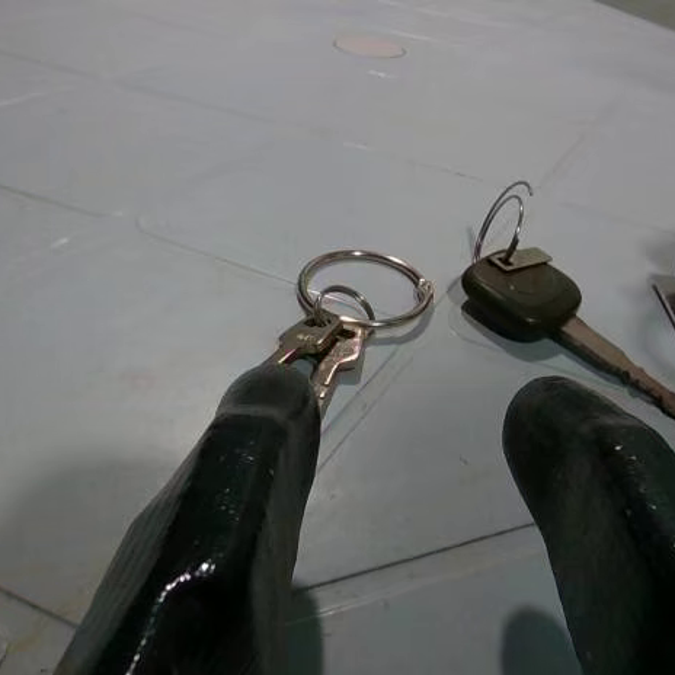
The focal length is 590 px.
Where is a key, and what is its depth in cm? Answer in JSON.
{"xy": [310, 338], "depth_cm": 15.6}
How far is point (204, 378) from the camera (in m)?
0.143
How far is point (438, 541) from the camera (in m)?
0.119
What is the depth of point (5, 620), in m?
0.097
